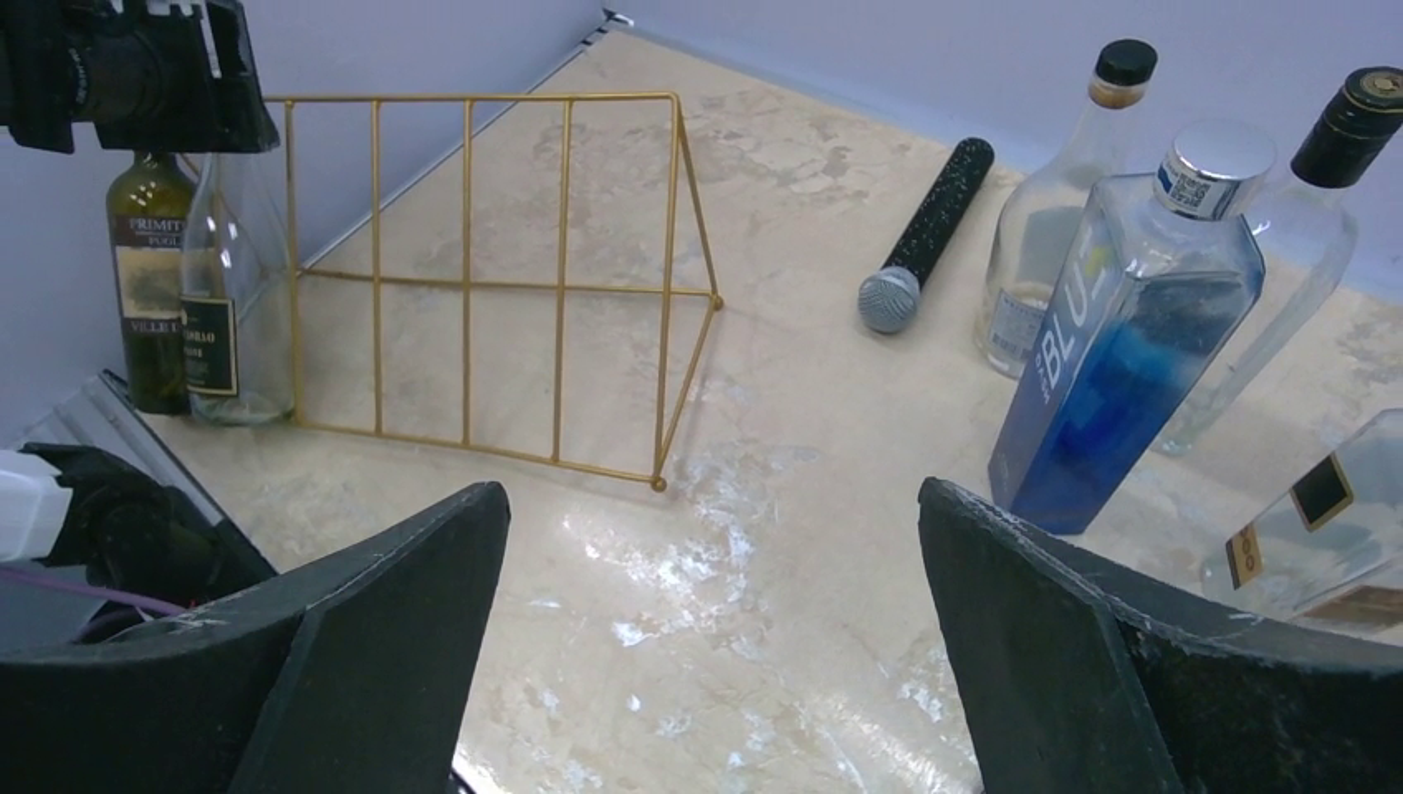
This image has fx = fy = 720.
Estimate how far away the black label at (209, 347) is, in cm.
59.1
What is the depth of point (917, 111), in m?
0.750
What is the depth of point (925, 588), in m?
0.498
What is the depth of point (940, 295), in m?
0.629
